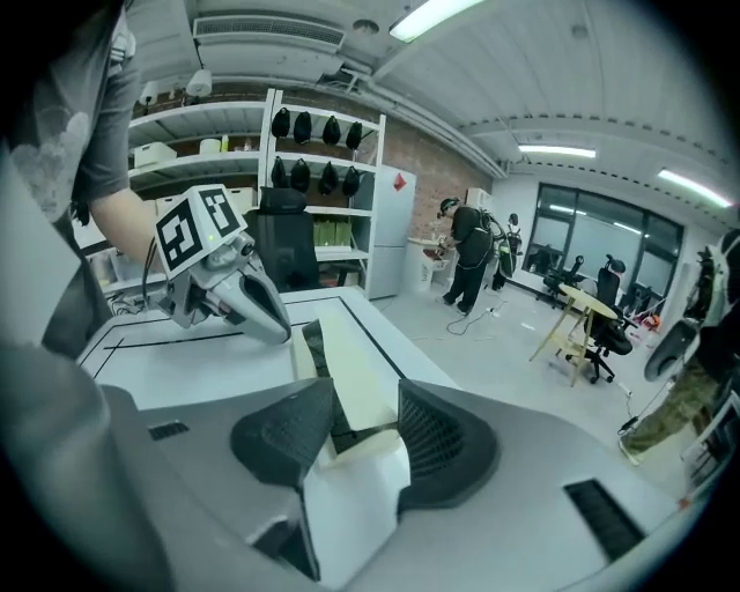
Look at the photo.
Input: Quick one: depth of pixel [417, 293]? [m] Just the number.
Output: 2.54
Input: Pixel [464, 150] or pixel [296, 227]: which one is nearer the camera?
Output: pixel [296, 227]
Input: How far does pixel [379, 222] lie from the point of view of this shot? [m] Just the number.
Output: 1.76
Input: How far is pixel [409, 139] from me, looking through this camera? [m] Just the number.
Output: 2.08
Input: How far from pixel [518, 390] is pixel [409, 139]? [m] Just the number.
Output: 3.29
Input: Distance of pixel [518, 390] from the lens? [m] Just the number.
Output: 0.98
Input: How far is pixel [474, 192] from where the picture was taken? [m] Just the number.
Output: 2.94
